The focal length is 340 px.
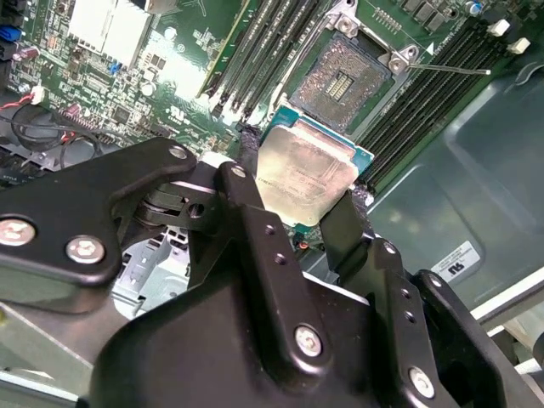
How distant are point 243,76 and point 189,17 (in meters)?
0.052

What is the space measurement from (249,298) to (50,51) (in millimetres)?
268

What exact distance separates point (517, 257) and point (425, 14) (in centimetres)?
16.0

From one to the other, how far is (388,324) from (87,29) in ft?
0.850

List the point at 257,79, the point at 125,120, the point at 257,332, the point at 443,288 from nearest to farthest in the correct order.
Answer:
the point at 257,332
the point at 443,288
the point at 257,79
the point at 125,120

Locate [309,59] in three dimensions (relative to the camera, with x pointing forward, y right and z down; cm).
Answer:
(23.9, 2.8, -10.2)

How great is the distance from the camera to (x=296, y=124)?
136 millimetres

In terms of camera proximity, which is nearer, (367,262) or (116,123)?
(367,262)

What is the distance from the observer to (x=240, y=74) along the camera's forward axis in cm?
24.5

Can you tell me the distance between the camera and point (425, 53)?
0.772 feet

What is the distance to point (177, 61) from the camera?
0.246m

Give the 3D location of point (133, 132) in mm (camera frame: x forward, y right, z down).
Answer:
(279, -114, -58)

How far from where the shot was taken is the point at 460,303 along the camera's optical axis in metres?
0.108

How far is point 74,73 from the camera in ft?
0.829

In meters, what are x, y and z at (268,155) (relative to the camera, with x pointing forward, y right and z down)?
(0.139, -0.001, -0.019)

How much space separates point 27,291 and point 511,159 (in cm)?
24.1

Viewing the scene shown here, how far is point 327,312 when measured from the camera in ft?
0.269

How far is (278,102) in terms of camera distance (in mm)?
257

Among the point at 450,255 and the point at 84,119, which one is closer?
the point at 450,255

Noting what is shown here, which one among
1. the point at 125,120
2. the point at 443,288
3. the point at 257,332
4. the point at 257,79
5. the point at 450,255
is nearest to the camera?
the point at 257,332

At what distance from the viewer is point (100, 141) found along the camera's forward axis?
0.293 metres

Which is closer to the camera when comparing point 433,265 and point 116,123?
point 433,265

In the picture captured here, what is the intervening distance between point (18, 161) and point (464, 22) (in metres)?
0.350
